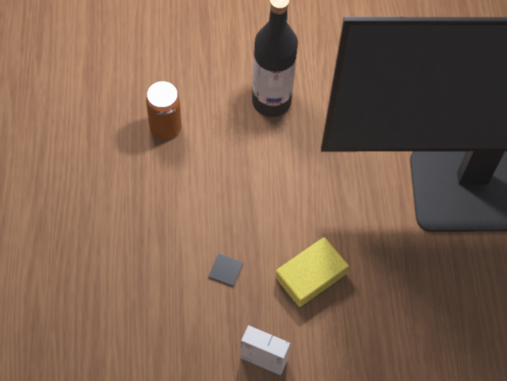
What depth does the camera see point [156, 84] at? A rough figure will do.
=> 6 ft
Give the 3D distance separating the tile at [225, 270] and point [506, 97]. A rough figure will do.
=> 2 ft
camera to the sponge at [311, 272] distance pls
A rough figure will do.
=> 6 ft
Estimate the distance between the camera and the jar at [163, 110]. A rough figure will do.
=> 6 ft
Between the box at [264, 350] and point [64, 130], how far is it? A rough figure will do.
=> 2 ft
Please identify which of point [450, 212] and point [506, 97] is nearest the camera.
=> Point [506, 97]
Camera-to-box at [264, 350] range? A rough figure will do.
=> 5 ft
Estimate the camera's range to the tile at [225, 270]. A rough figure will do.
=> 6 ft
